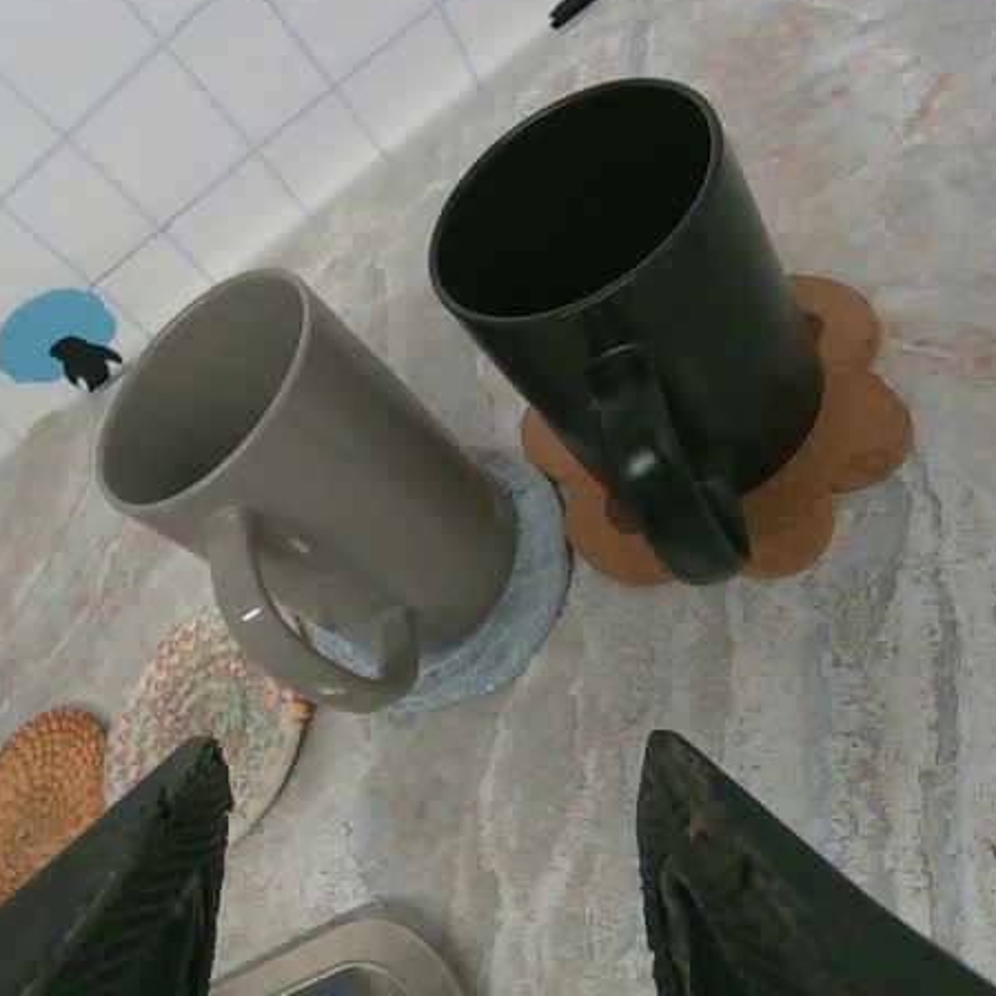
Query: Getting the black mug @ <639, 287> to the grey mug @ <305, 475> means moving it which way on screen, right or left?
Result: left
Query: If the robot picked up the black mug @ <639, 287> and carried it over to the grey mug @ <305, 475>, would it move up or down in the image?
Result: down
